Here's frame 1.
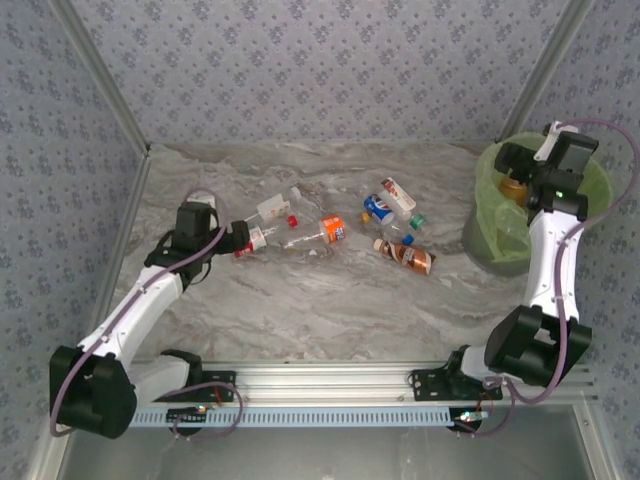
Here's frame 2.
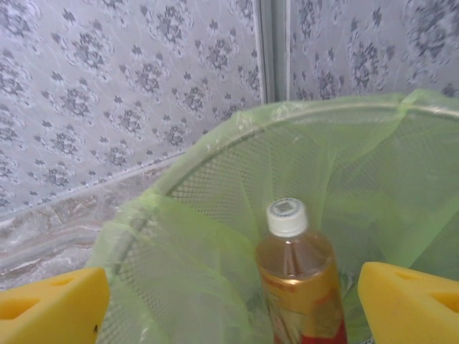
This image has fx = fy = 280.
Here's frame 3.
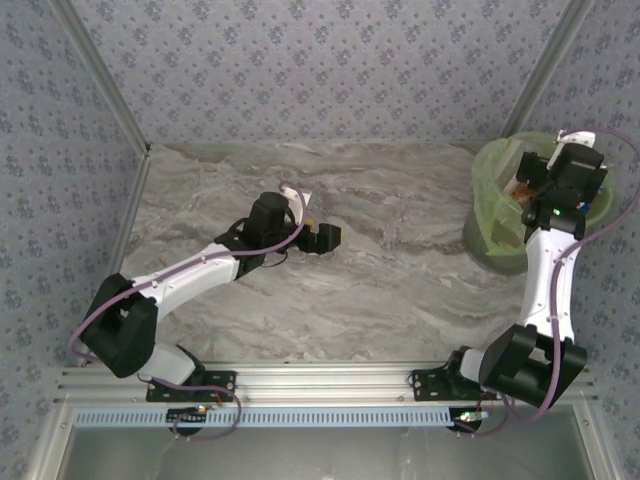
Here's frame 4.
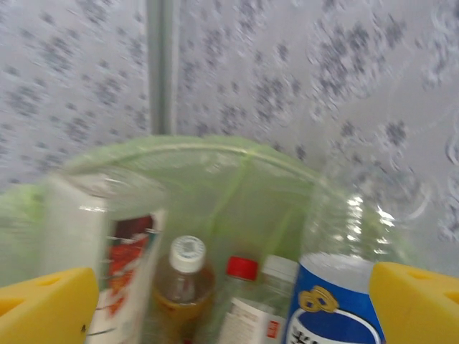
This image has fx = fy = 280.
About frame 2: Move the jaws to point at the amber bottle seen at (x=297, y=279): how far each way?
That's 55 millimeters to the right and 106 millimeters down.
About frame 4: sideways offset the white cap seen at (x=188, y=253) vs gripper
For the white cap seen at (x=188, y=253): 39 millimeters to the left.
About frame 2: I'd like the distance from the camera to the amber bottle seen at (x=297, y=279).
I'd estimate 229 millimeters.
